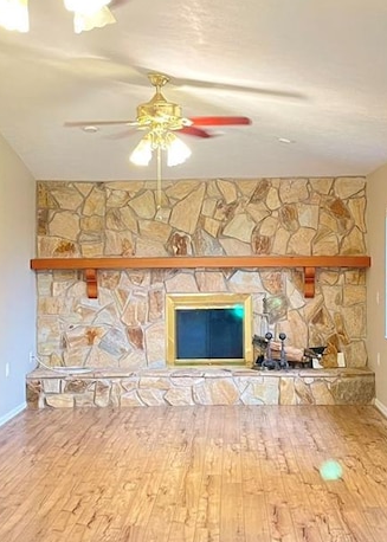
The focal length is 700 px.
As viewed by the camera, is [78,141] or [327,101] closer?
[327,101]

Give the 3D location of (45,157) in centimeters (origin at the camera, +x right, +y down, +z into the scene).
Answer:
(-147, -113, 698)

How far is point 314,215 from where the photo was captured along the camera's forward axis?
24.7 feet

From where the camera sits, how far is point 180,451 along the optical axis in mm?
5410

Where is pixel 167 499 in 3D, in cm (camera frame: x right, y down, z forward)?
(-15, 138, 432)

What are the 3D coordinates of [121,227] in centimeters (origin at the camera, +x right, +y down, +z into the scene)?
(-78, -48, 763)

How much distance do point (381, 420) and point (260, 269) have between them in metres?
2.09

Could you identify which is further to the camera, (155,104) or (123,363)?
(123,363)

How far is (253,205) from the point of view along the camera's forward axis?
754cm

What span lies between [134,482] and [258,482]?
81cm

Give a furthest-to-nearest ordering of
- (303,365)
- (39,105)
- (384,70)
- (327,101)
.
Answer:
1. (303,365)
2. (39,105)
3. (327,101)
4. (384,70)

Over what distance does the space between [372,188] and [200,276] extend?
204cm

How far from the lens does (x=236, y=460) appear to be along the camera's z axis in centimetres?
512

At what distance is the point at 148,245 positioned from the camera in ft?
25.0

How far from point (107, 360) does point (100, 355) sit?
92 millimetres

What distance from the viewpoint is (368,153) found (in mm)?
6175

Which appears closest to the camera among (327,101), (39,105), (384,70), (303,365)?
(384,70)

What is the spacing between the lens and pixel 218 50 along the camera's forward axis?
385cm

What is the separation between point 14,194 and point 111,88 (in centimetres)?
218

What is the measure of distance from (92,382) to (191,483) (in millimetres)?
2662

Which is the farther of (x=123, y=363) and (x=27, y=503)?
(x=123, y=363)

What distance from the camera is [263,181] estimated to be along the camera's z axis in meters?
7.51

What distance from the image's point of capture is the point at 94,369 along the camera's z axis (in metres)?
7.36
